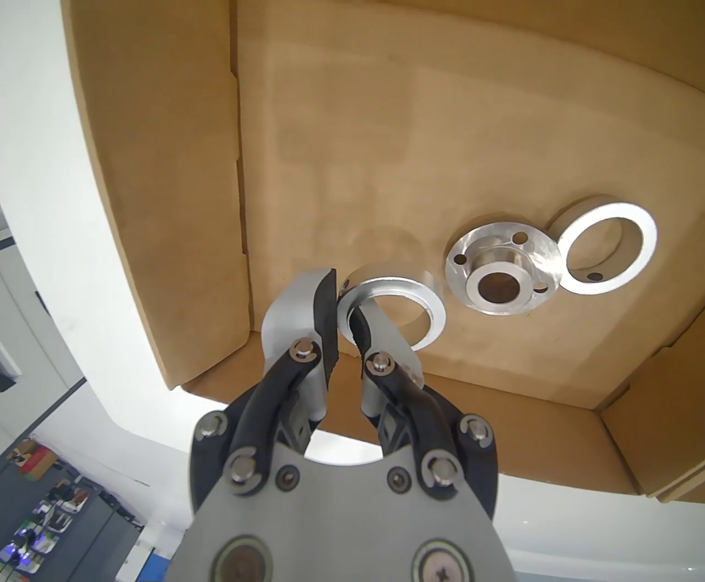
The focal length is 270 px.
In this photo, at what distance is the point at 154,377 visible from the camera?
11.56 inches

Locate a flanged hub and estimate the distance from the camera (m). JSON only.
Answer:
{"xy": [503, 270], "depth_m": 0.123}

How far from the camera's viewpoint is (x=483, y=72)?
10.9 centimetres

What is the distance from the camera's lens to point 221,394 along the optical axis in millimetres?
174

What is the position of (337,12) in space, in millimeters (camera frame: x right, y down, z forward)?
(-3, -124, 108)

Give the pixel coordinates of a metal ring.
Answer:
[608, 245]

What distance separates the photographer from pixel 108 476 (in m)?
3.217

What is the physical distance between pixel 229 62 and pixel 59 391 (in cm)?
81.0

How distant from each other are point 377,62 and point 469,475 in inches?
6.28

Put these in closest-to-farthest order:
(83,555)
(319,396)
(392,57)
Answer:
(319,396)
(392,57)
(83,555)

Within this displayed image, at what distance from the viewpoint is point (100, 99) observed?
83 millimetres

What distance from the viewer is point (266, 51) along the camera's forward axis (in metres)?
0.119

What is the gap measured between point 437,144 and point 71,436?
4437 millimetres

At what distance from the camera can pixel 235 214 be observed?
15.3 cm

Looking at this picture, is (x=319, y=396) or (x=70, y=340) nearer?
(x=319, y=396)

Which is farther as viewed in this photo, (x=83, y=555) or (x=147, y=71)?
(x=83, y=555)

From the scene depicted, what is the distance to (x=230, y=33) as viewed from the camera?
0.385ft

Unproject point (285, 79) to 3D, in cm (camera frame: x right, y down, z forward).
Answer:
(-2.8, -10.5, 12.4)

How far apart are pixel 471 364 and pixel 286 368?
0.160m
